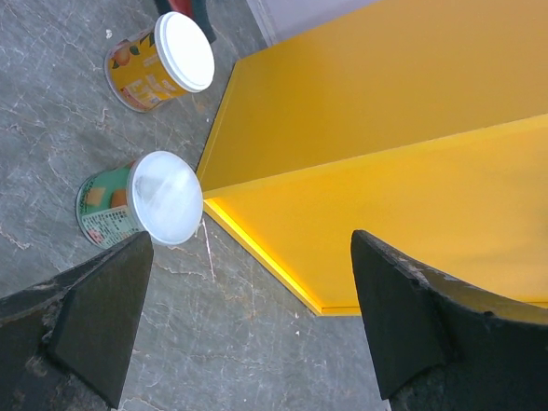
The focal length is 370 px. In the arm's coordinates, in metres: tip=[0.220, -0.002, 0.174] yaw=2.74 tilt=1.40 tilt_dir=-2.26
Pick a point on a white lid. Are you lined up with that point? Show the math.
White lid: at (184, 48)
Where the gripper would land if it went straight down: (27, 273)
Gap right in the image ≈ 0.050 m
Gap up in the image ≈ 0.183 m
Image right, in the arm's axes = (cos(yaw), sin(yaw)) = (cos(2.74), sin(2.74)) = (-0.920, 0.391)
Image up, in the arm's axes = (-sin(yaw), cos(yaw)) = (-0.391, -0.920)
Move = gap right · image right + gap up · image up = 0.050 · (-0.920, 0.391) + 0.183 · (-0.391, -0.920) = (-0.118, -0.149) m
Target = tip + move = (0.220, -0.002) + (-0.118, -0.149) = (0.102, -0.151) m
Length of the move = √((-0.118)² + (-0.149)²) = 0.190 m
Lined up (within 0.02 m)? 0.190 ≥ 0.02, so no
